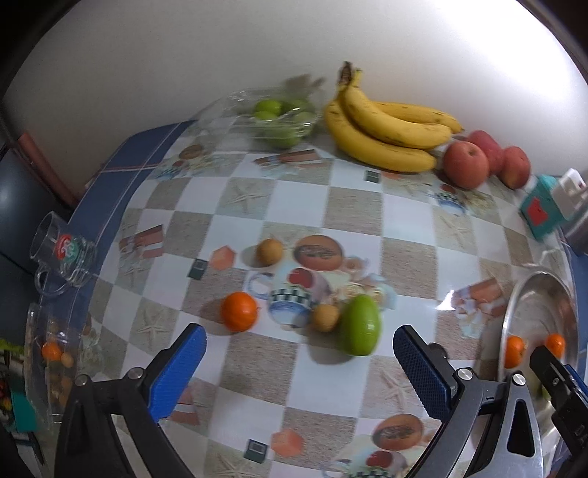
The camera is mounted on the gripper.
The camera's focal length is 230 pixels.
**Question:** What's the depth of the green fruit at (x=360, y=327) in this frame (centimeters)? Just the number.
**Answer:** 16.8

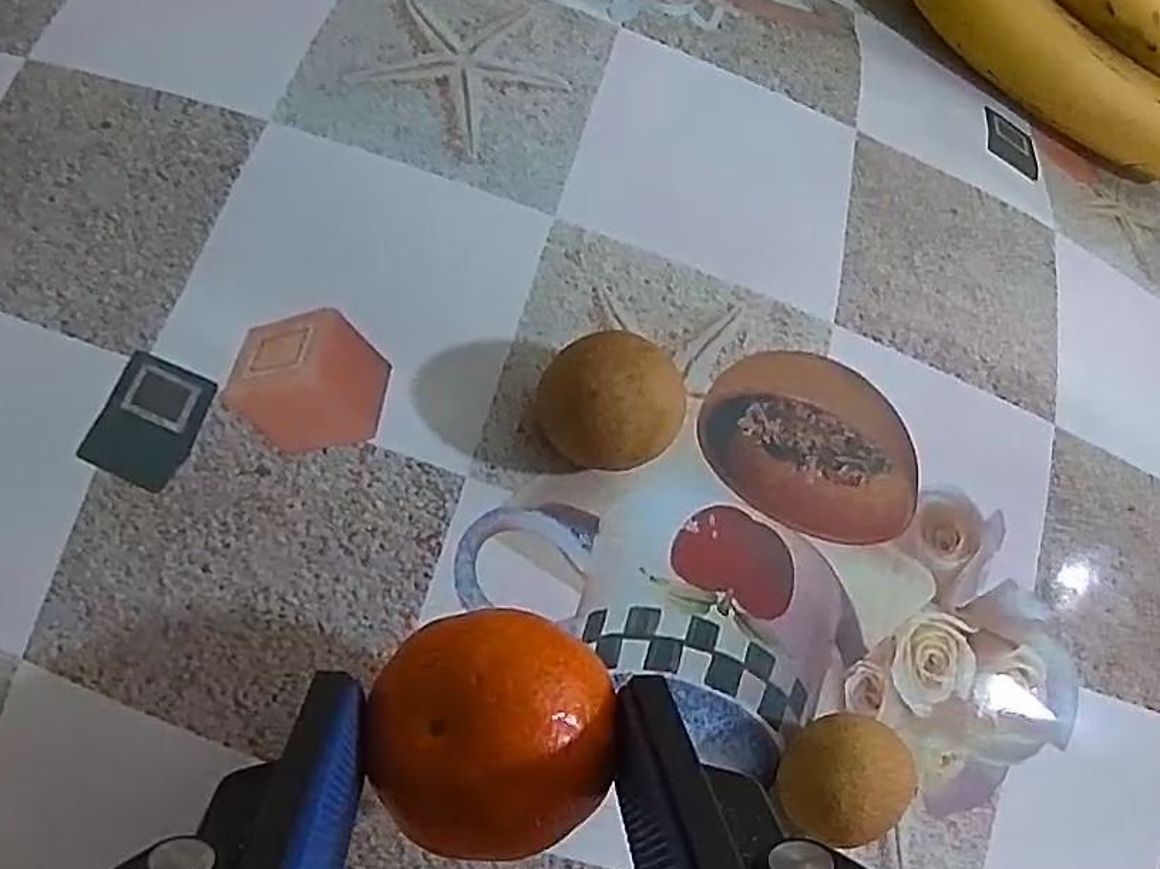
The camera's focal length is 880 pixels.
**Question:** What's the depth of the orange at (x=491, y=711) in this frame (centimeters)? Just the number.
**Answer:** 10.8

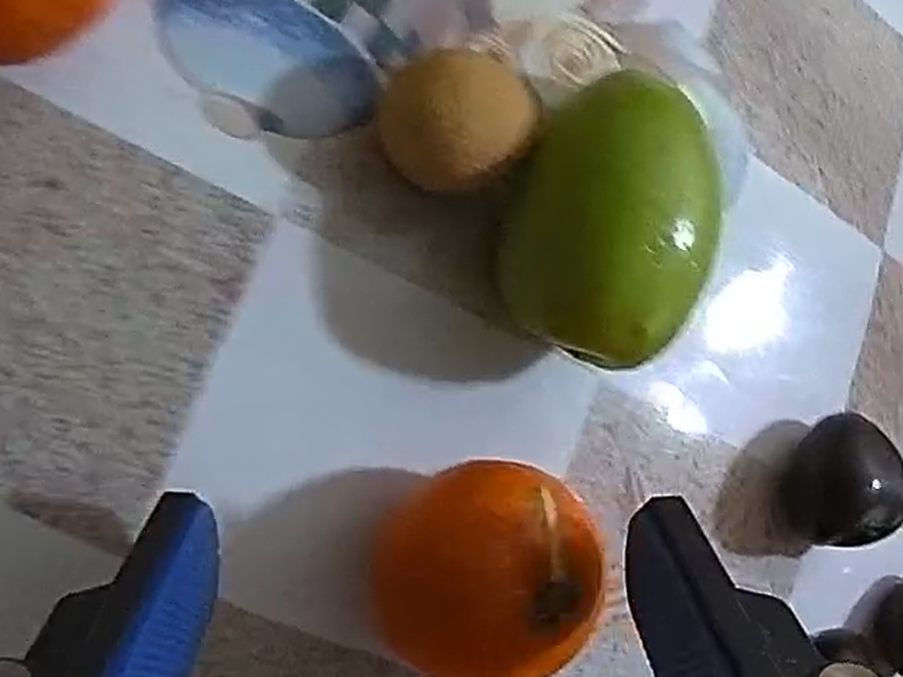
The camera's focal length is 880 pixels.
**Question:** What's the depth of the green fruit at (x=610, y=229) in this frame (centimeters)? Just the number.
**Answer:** 13.1

